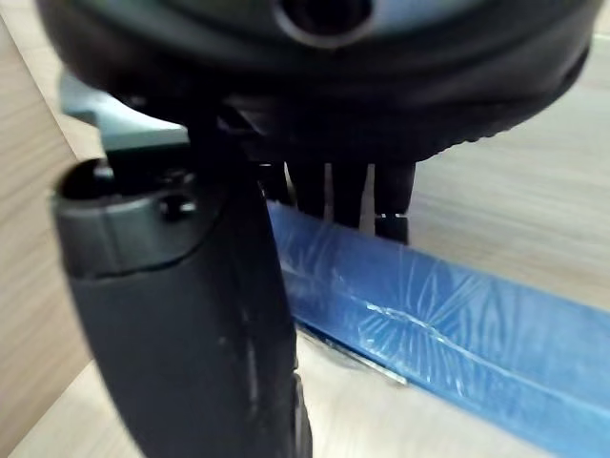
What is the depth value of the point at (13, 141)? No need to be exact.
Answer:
26 cm from the camera.
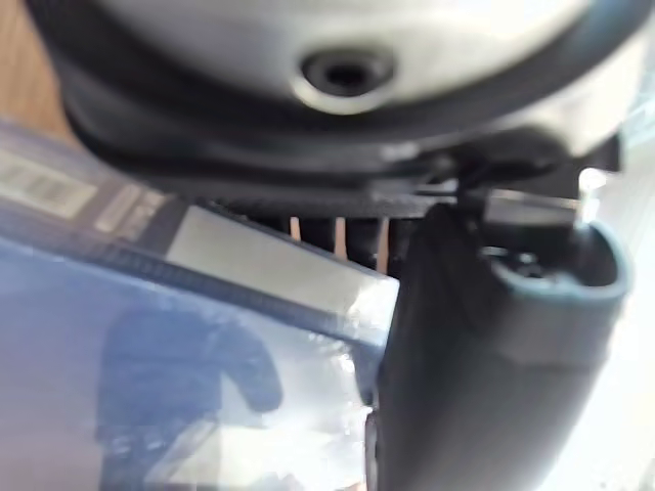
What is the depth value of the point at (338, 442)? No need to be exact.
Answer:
11 cm from the camera.
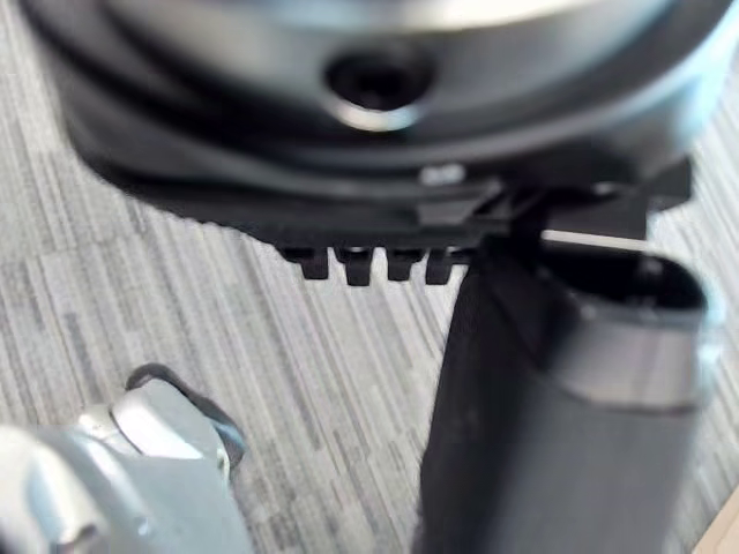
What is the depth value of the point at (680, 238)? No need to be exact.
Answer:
95 cm from the camera.
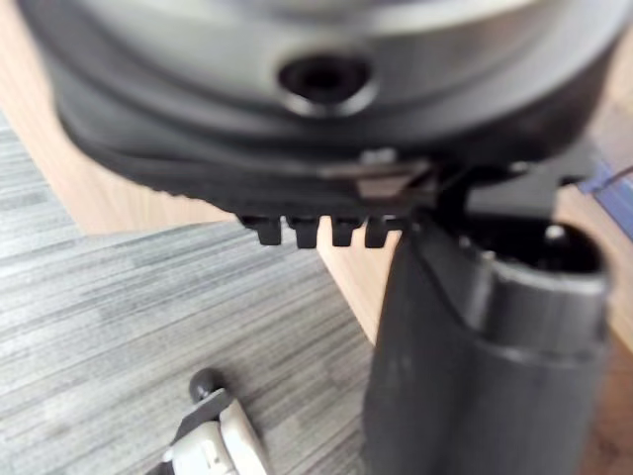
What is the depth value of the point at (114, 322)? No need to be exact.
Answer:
50 cm from the camera.
